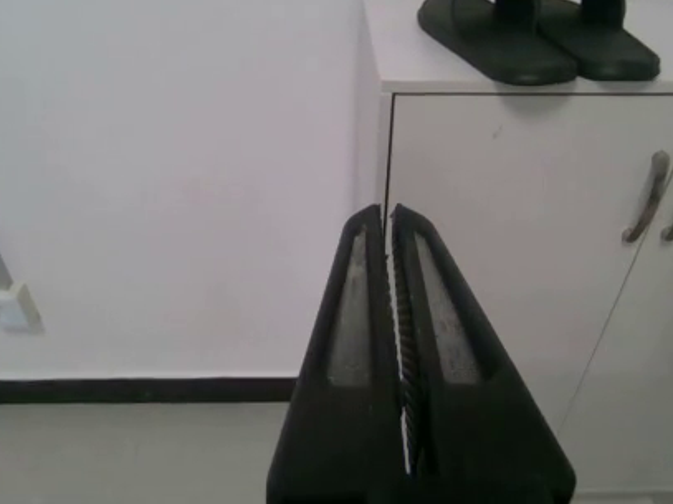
Input: which is nearer, the black slippers at 541,22 or the surface at 255,40
Answer in a sentence.
Output: That would be the black slippers at 541,22.
Input: Between the surface at 440,129 and the surface at 33,126, which is at greater depth? Tell me briefly.
Output: Farther: the surface at 33,126
Input: Please determine how far apart the surface at 238,437 and the black slippers at 541,22 are. [inches] No need to be exact. Answer in a sentence.
Output: My estimate is 36 inches.
Input: What's the camera depth reading for the surface at 238,437? [inches] No need to be exact. Answer in a sentence.
Output: I'd estimate 43 inches.
